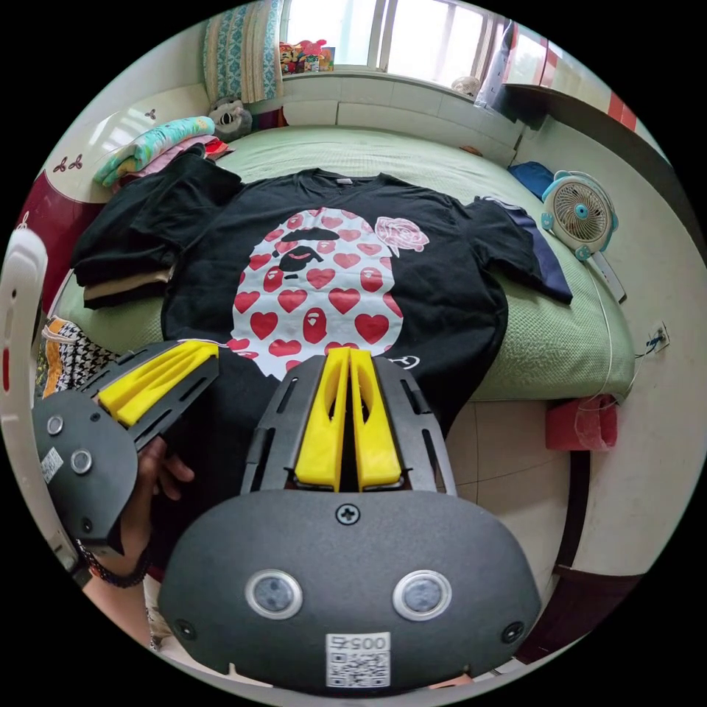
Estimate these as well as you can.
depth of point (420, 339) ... 251 mm
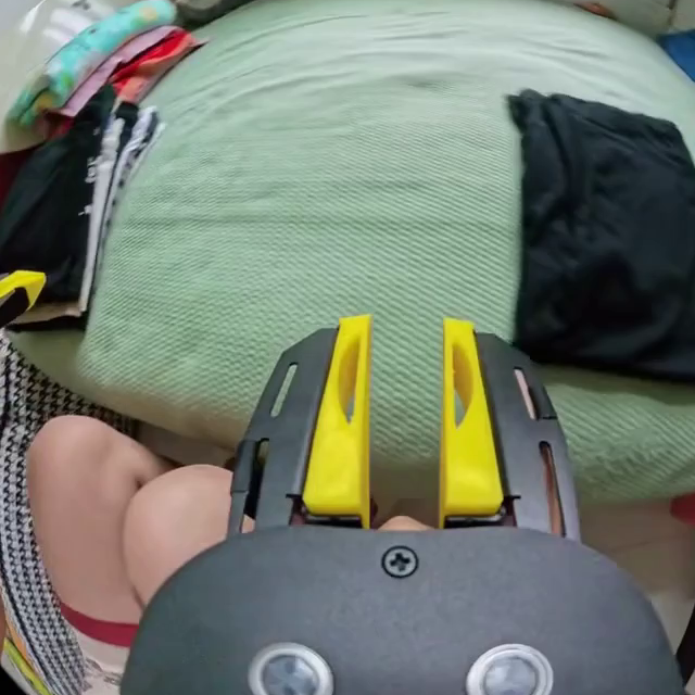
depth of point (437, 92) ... 344 mm
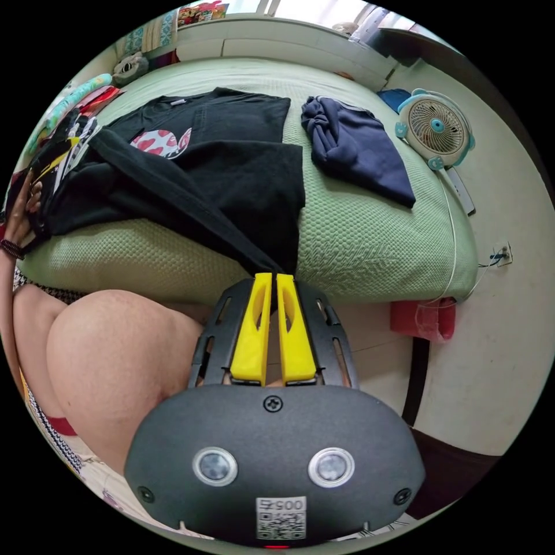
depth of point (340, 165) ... 189 mm
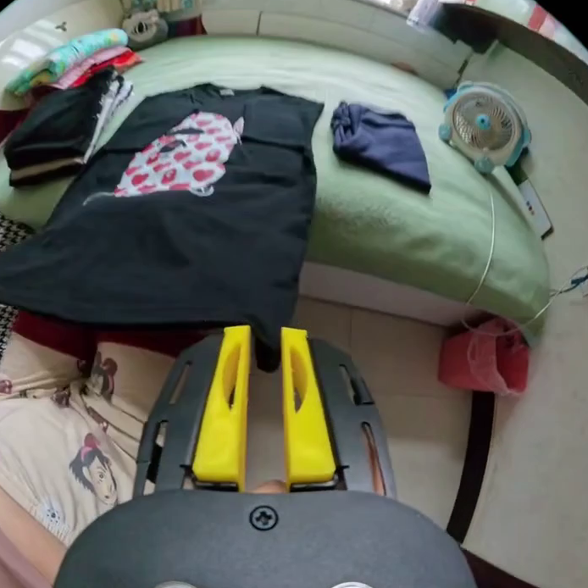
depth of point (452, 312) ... 775 mm
